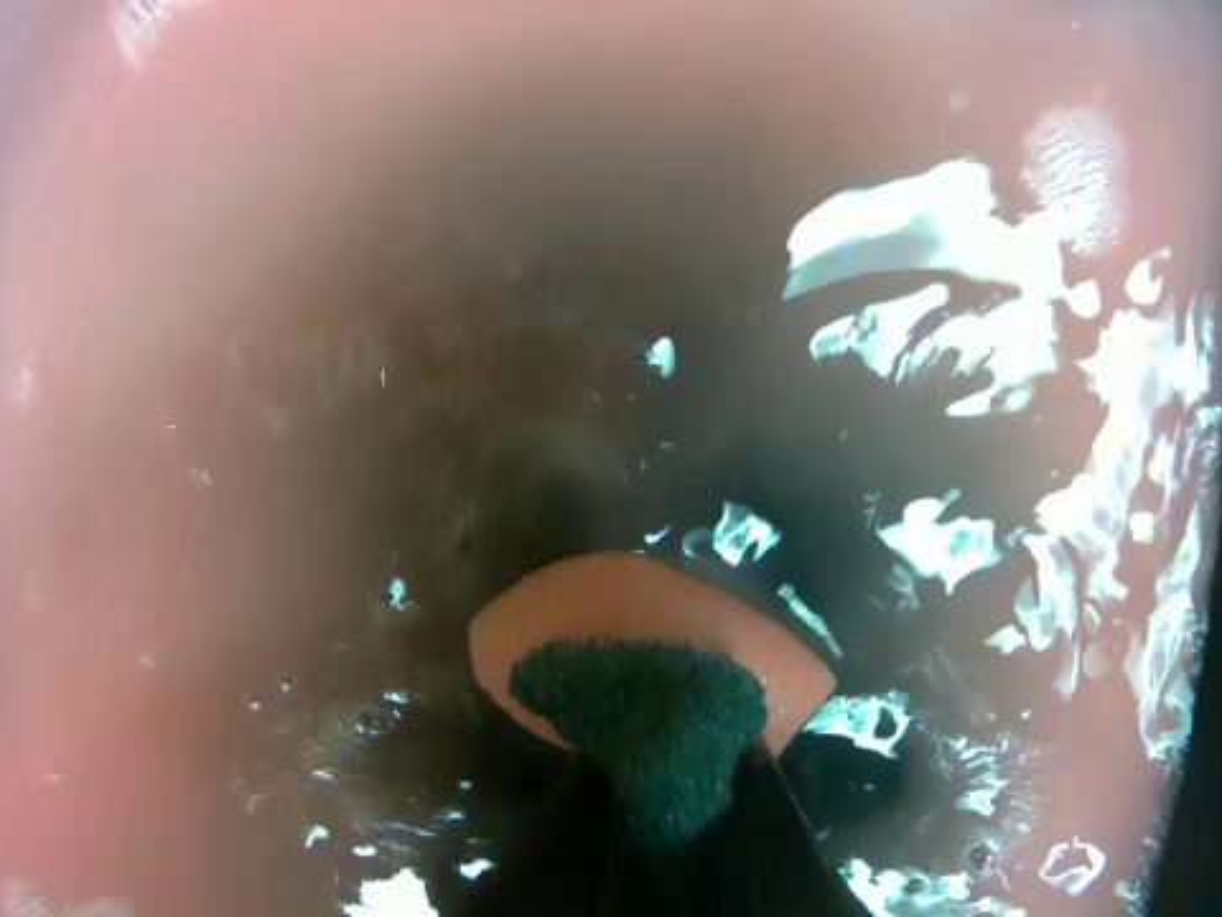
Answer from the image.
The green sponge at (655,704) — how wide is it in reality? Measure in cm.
2.0

